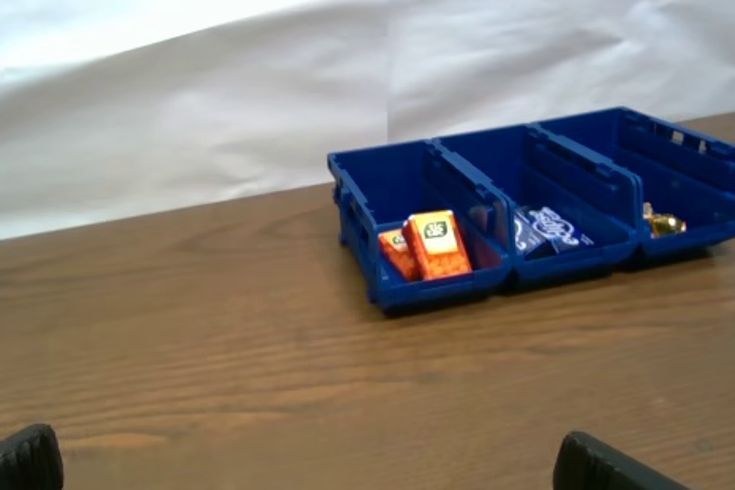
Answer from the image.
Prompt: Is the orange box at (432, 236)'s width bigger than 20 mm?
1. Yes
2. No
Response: 1

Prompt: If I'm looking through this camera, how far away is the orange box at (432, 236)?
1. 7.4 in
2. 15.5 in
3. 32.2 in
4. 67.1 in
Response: 2

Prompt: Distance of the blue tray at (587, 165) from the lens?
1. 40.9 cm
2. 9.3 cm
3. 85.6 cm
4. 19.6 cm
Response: 1

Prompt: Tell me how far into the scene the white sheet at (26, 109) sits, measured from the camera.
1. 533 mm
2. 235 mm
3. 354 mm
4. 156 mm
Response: 1

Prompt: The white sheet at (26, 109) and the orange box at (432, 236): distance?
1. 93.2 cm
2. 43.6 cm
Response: 2

